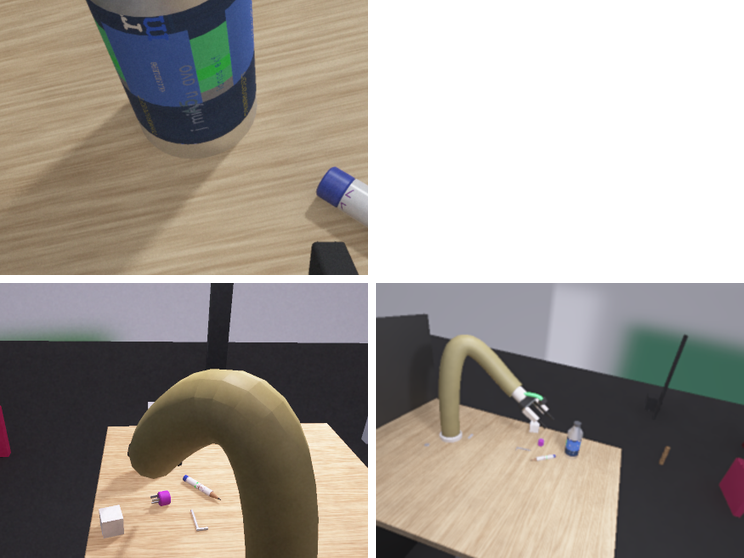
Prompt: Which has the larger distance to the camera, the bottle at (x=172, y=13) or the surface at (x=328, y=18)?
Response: the surface at (x=328, y=18)

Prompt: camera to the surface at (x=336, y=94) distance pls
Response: about 0.254 meters

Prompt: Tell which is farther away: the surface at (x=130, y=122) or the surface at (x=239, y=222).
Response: the surface at (x=130, y=122)

